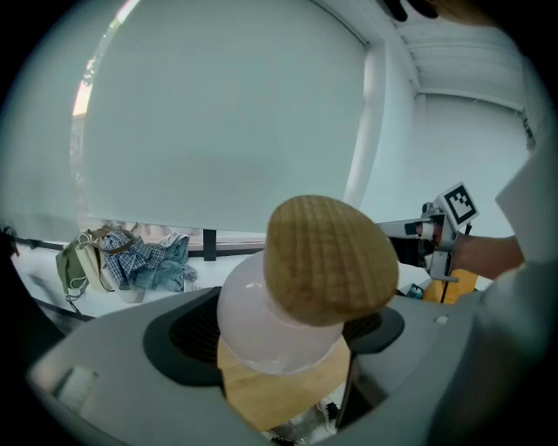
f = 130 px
how far the point at (248, 249) from the point at (170, 140)
In cm, please. Just the number.
Answer:
82.3
Quick one: depth of the point at (170, 140)? In cm, please. Just the number.
Answer:
44.1
What's the distance from my viewpoint to the point at (234, 226)? In cm, please. Just the number.
Answer:
74.3
Now find how far the point at (223, 259) is from the point at (234, 226). In cm, please. Just the number.
Answer:
28.1
With the point at (178, 160) as zero, what's the depth of the point at (223, 259)? In cm, please. Just the number.
Answer:
35.1
Now determine: the point at (201, 158) or the point at (248, 249), which is farther from the camera?
Answer:
point at (248, 249)
How far is the point at (323, 172) from me, looking through this camera? In cm, please. Just the number.
Answer:
83.2
